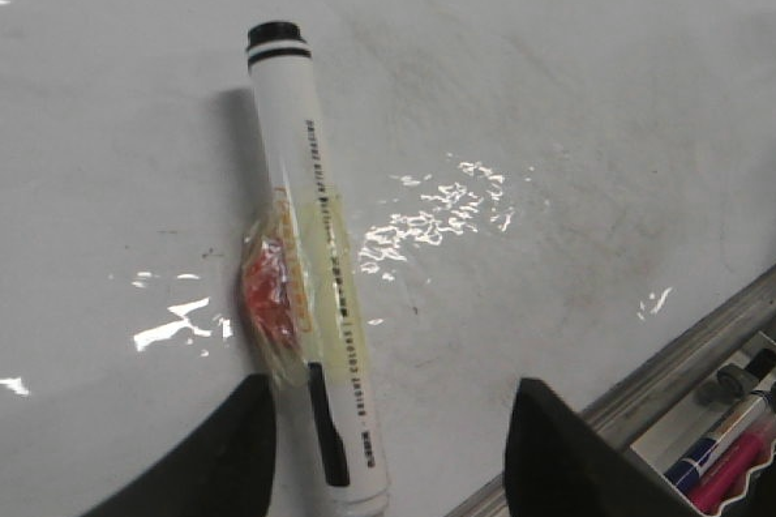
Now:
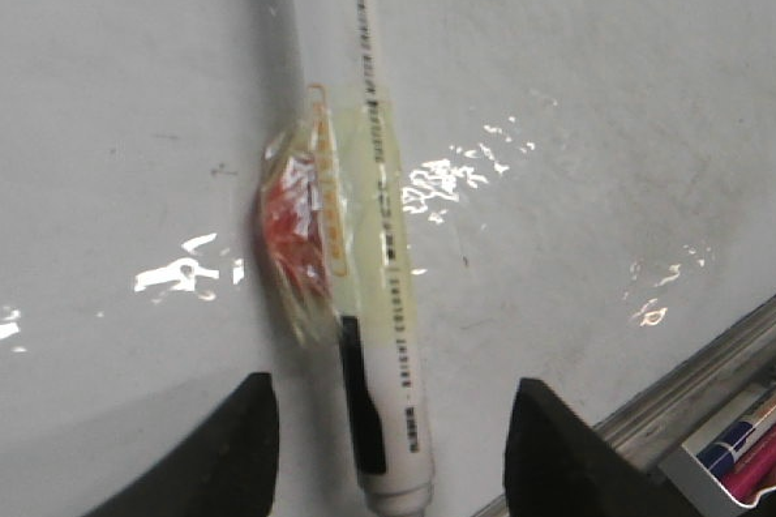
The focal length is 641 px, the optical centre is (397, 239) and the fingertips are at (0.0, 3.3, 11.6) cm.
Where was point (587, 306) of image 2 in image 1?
[525, 341]
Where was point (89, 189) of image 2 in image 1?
[110, 277]
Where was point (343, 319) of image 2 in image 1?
[310, 365]
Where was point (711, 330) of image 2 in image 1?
[642, 355]
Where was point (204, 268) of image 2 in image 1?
[199, 329]
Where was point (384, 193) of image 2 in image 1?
[336, 266]
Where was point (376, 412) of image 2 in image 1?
[339, 437]
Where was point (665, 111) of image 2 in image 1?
[584, 170]
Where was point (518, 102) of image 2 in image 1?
[452, 175]
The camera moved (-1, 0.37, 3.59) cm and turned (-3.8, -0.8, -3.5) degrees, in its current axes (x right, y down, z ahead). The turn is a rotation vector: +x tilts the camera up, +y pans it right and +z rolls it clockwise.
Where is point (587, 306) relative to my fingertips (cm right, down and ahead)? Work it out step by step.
Match in image 1: (525, 341)
Lens distortion: small
Without the rotation = (525, 341) rotated by (3.8, 0.8, 3.5) degrees = (528, 306)
Shift in x = 528 - 587 = -59 px
Pixels from centre = 528 - 397 = 131 px
Depth = (focal length * move right - pixels from centre * move ahead) / shift = (641 * (-1) - 131 * 3.59) / (-59) = (-641 - 470.29) / (-59) = -1111.29 / (-59) = 18.8 cm
Right of the camera = (x - centre x) * depth / focal length = (587 - 397) * 18.8 / 641 = 5.6 cm
Down from the camera = (y - centre y) * depth / focal length = (306 - 239) * 18.8 / 641 = 2.0 cm
Offset = (right, down, depth) - fingertips = (5.6, 2.0, 18.8) - (0.0, 3.3, 11.6) = (5.6, -1.3, 7.2) cm
Between the fingers? no
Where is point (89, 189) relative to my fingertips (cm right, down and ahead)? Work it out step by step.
Match in image 1: (110, 277)
Lens distortion: small
Without the rotation = (110, 277) rotated by (3.8, 0.8, 3.5) degrees = (120, 217)
Shift in x = 120 - 89 = 31 px
Pixels from centre = 120 - 397 = -277 px
Depth = (focal length * move right - pixels from centre * move ahead) / shift = (641 * (-1) - (-277) * 3.59) / 31 = (-641 - (-994.43)) / 31 = 353.43 / 31 = 11.4 cm
Right of the camera = (x - centre x) * depth / focal length = (89 - 397) * 11.4 / 641 = -5.5 cm
Down from the camera = (y - centre y) * depth / focal length = (189 - 239) * 11.4 / 641 = -0.9 cm
Offset = (right, down, depth) - fingertips = (-5.5, -0.9, 11.4) - (0.0, 3.3, 11.6) = (-5.5, -4.2, -0.2) cm
Between the fingers? no
